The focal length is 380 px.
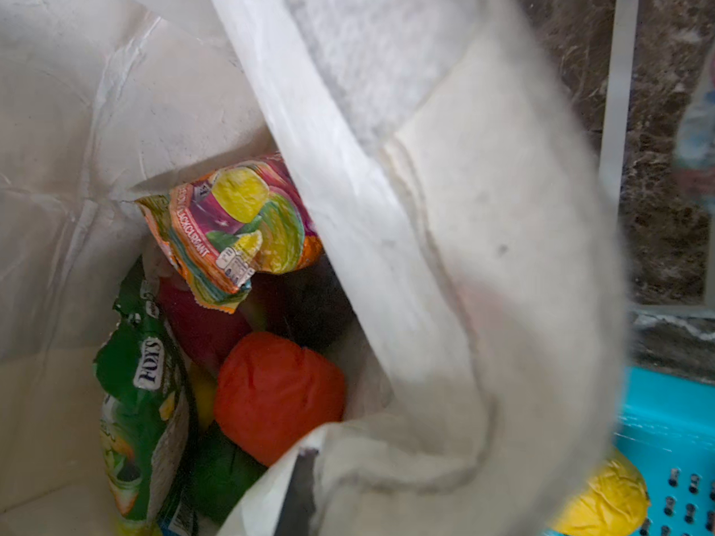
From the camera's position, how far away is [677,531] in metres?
0.23

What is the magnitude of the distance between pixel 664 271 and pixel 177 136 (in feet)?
1.00

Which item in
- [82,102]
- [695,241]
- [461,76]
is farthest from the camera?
[695,241]

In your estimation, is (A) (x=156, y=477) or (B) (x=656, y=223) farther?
(B) (x=656, y=223)

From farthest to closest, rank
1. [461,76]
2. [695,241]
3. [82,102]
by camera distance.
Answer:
[695,241] → [82,102] → [461,76]

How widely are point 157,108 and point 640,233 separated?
0.989 feet

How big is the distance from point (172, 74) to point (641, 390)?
0.26 meters

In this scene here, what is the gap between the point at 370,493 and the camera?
75 mm

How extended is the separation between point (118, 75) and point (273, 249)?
122 millimetres

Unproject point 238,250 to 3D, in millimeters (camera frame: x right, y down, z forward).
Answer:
(-65, -9, 200)

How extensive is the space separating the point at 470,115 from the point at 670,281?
0.26m

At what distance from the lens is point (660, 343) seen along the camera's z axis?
0.25m

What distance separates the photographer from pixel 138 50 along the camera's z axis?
0.18 meters

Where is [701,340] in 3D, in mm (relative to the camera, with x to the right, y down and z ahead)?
(198, 38, 241)

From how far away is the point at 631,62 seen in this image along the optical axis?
0.26 meters

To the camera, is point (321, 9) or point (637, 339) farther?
point (637, 339)

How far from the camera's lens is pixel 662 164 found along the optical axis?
25.2 cm

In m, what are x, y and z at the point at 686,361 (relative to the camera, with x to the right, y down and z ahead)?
(0.190, 0.050, 0.242)

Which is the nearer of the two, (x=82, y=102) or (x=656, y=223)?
(x=82, y=102)

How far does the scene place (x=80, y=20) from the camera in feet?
0.53

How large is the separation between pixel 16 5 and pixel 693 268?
368 mm

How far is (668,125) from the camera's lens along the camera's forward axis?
0.828 feet

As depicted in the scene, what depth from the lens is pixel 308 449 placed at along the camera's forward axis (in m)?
0.09
